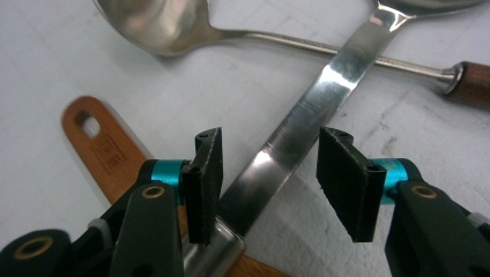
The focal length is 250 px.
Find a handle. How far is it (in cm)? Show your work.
Pixel: (470, 94)
Opposite edges: (467, 102), (476, 63)
Size in the image = sqrt((476 - 467)**2 + (102 - 63)**2) = 40 px
Physical size ~ 1.7 cm
Depth = focal length * physical size / size in the image = 250 * 1.7 / 40 = 10.6 cm
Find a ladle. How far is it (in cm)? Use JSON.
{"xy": [165, 25], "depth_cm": 13.6}
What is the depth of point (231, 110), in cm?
13.2
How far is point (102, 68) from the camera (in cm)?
15.3
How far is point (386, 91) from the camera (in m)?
0.125
